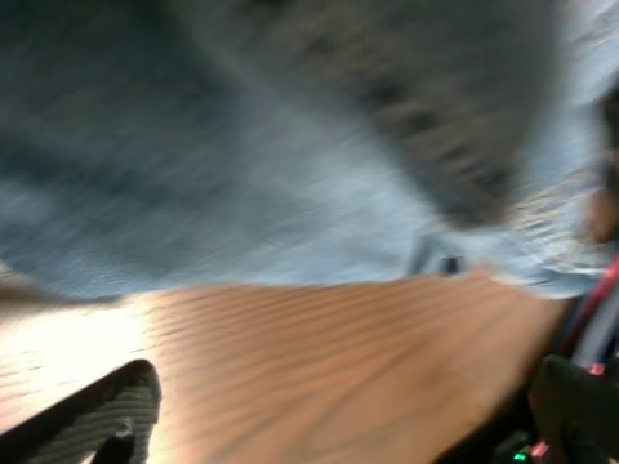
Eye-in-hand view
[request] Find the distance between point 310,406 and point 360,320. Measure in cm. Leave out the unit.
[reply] 4.8
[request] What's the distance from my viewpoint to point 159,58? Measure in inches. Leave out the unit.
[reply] 3.1
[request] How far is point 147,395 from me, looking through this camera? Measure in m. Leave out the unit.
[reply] 0.093
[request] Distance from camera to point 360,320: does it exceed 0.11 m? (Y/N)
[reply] Y
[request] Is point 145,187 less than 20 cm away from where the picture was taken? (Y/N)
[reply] Y
